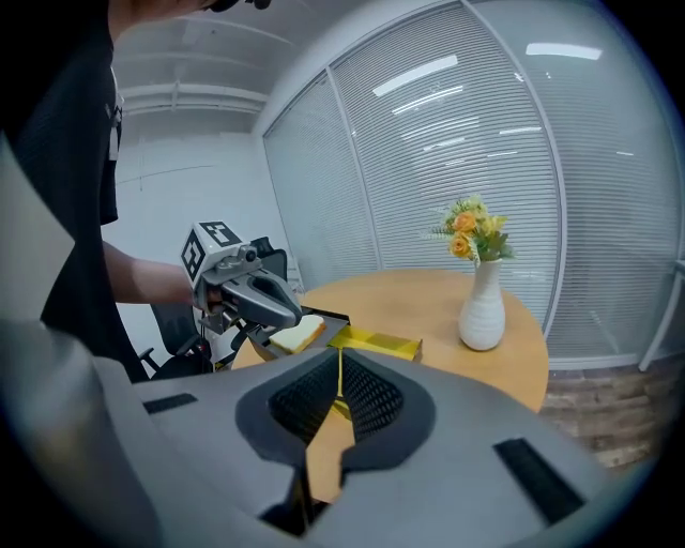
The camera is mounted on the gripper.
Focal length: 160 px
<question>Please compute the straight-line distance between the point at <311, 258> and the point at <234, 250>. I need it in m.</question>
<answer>1.46 metres</answer>
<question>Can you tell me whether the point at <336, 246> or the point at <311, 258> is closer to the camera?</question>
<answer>the point at <336, 246></answer>
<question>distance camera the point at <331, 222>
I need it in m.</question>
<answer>1.32 metres</answer>
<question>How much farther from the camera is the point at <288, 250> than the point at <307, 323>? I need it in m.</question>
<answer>1.45 metres</answer>
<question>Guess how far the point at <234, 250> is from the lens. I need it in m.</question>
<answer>0.21 metres</answer>
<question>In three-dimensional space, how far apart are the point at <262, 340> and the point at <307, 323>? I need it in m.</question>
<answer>0.13 metres</answer>
